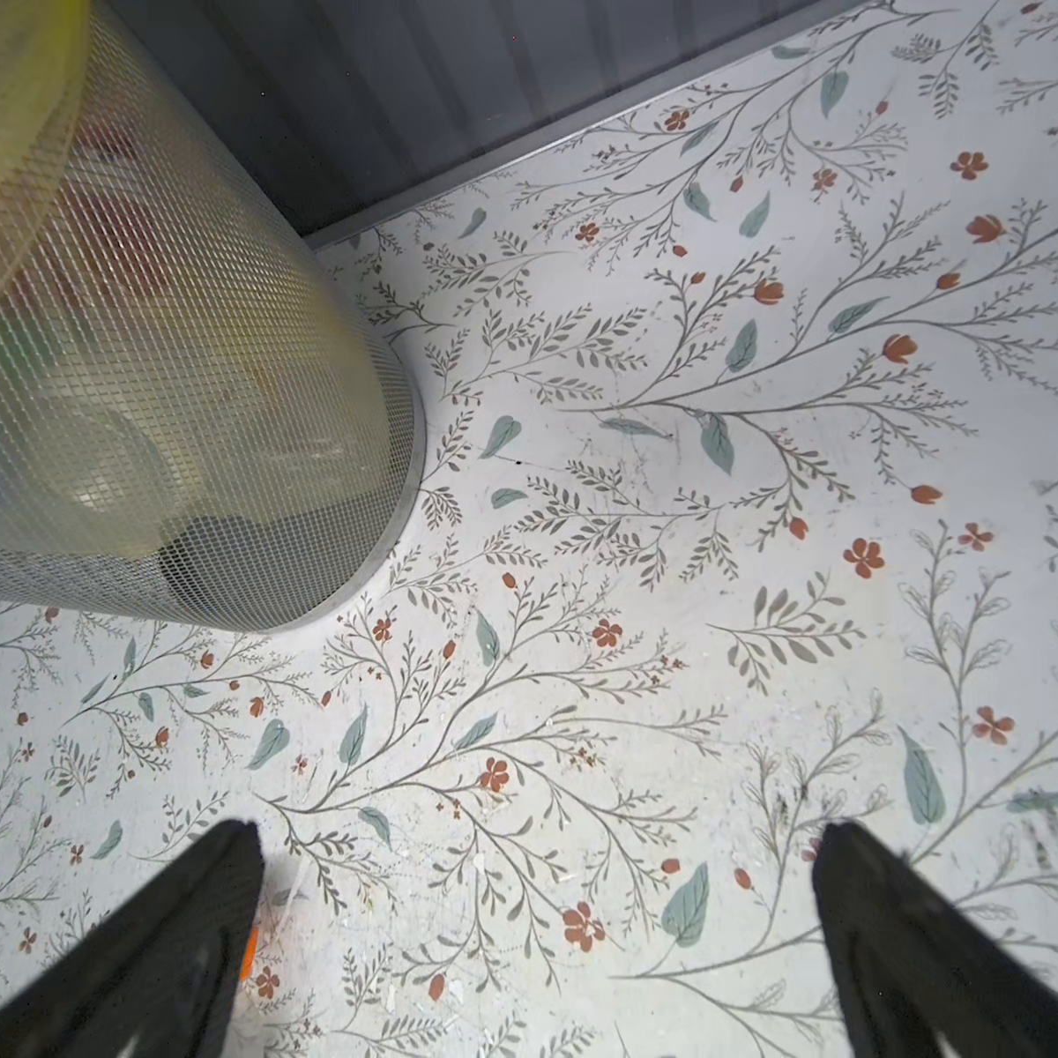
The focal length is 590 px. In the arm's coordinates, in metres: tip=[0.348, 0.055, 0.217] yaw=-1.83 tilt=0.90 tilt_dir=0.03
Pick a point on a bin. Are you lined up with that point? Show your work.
Bin: at (44, 321)
Spot straight below the gripper: (693, 810)
Offset right in the image ~ -0.157 m
Offset up in the image ~ 0.129 m
Image right, in the arm's axes = (cos(yaw), sin(yaw)) = (cos(-1.83), sin(-1.83)) = (-0.256, -0.967)
Image up, in the arm's axes = (-sin(yaw), cos(yaw)) = (0.967, -0.256)
Move = offset right * image right + offset up * image up = -0.157 * (-0.256, -0.967) + 0.129 * (0.967, -0.256) = (0.165, 0.119) m
Goal = tip + move = (0.348, 0.055) + (0.165, 0.119) = (0.513, 0.174) m
Distance to move = sqrt(0.165**2 + 0.119**2) = 0.203 m
Lined up (within 0.02 m)? 0.203 >= 0.02, so no
